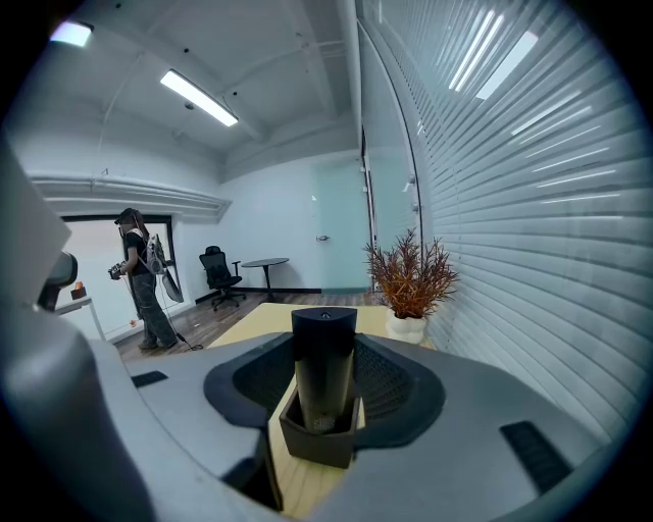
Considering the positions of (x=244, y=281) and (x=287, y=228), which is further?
(x=244, y=281)

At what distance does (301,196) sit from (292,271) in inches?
55.23

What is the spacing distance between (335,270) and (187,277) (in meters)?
2.893

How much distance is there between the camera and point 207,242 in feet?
9.374

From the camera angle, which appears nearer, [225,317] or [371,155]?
[371,155]

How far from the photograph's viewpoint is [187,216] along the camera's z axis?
2375mm

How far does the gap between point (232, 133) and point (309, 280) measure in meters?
3.520

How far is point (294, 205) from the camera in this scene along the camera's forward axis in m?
2.655

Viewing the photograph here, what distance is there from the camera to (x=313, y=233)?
104.64 inches

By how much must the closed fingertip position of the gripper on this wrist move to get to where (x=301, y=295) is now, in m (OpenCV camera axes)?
(-0.482, 0.625, 2.743)

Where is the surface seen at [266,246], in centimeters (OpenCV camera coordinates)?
(-119.0, -26.0, 290.6)

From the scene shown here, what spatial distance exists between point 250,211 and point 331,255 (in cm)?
187.2

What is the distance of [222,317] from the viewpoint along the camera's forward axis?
2023mm

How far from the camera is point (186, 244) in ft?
7.856

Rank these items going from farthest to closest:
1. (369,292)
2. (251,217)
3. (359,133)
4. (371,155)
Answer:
(251,217) → (369,292) → (359,133) → (371,155)

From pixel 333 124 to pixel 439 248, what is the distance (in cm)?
312.0

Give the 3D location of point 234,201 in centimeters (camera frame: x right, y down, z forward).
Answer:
(-201.2, -125.6, 292.0)

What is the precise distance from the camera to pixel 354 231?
248.9 cm

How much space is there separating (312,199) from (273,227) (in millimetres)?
913

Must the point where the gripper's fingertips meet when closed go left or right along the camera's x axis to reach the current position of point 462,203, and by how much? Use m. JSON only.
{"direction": "right", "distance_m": 0.304}

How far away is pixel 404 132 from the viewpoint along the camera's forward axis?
16.51 inches

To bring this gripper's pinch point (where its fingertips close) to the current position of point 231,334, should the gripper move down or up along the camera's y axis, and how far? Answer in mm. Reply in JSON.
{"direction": "down", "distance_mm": 190}

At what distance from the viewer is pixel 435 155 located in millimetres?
322

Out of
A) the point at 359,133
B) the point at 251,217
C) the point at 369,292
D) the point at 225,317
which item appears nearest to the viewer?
the point at 359,133

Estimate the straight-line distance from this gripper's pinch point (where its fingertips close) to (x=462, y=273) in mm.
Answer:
371

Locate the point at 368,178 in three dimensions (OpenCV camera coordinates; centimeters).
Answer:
(66.6, -129.5, 226.7)

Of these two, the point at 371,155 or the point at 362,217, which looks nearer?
the point at 371,155
